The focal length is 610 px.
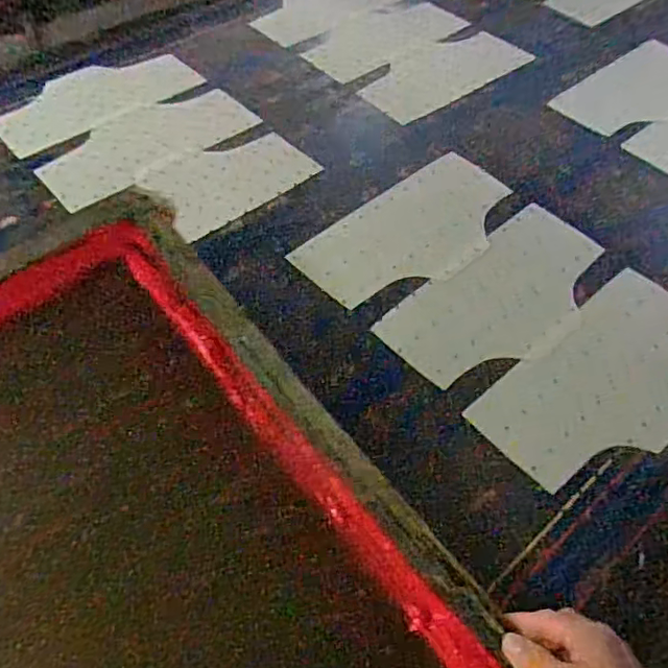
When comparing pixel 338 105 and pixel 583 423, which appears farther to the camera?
pixel 338 105

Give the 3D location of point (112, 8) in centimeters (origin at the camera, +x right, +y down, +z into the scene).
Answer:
(-43.3, -63.5, 118.3)

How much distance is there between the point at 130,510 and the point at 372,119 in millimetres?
716

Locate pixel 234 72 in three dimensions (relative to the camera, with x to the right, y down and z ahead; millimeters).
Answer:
(-177, -465, 1078)

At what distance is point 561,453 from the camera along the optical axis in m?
0.64

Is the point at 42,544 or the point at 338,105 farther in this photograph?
the point at 338,105

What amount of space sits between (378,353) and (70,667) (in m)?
0.42

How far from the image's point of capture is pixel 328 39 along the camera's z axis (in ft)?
3.68

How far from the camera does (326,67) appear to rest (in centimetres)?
107.2

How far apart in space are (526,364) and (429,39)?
2.421 feet

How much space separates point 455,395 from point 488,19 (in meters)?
0.85

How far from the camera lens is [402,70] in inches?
42.28

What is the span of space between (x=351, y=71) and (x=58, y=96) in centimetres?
50.2

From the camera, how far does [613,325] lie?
725 millimetres

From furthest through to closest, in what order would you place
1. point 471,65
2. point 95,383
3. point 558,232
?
point 471,65
point 558,232
point 95,383

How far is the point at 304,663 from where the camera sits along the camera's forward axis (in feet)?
1.75

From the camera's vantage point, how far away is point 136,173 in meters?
0.88

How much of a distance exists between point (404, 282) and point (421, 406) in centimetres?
17.8

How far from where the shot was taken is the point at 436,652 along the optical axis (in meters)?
0.50

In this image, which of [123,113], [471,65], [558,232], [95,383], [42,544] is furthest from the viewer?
[471,65]

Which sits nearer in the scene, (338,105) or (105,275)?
(105,275)

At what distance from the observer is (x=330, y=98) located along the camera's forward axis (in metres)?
1.02

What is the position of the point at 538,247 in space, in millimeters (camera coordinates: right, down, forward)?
(267, -113, 794)
